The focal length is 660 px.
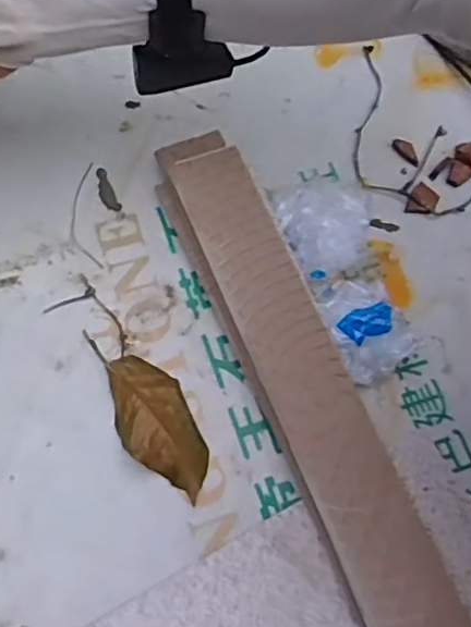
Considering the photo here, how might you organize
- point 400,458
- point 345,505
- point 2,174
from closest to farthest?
point 345,505 < point 400,458 < point 2,174

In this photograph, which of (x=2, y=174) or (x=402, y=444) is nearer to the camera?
(x=402, y=444)

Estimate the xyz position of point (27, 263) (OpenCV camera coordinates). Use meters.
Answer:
(-0.171, -0.041, 0.539)

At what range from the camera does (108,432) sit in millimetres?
501

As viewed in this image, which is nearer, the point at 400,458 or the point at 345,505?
the point at 345,505

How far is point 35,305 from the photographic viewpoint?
52.7 cm

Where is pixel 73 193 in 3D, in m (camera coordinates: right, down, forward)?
(-0.141, -0.105, 0.568)

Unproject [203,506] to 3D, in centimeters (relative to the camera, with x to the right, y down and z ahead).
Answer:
(-2.3, 14.0, 48.7)

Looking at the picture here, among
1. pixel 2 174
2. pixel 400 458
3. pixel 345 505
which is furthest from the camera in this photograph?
pixel 2 174

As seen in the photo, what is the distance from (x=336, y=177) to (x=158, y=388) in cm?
24.6

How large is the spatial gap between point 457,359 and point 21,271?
36.0 centimetres

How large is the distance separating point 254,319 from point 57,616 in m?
0.246

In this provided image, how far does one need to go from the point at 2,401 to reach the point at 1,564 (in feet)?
0.374

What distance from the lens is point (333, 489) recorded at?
18.26 inches

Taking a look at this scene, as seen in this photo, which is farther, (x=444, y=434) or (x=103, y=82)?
(x=103, y=82)

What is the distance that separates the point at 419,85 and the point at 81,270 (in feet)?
1.180

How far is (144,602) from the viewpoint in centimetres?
46.1

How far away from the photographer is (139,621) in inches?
17.99

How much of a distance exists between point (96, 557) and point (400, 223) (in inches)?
14.20

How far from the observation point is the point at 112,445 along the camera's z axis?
499 millimetres

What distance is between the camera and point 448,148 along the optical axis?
1.964ft

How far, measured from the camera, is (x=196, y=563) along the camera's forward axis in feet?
1.542

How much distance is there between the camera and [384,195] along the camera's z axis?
577 millimetres
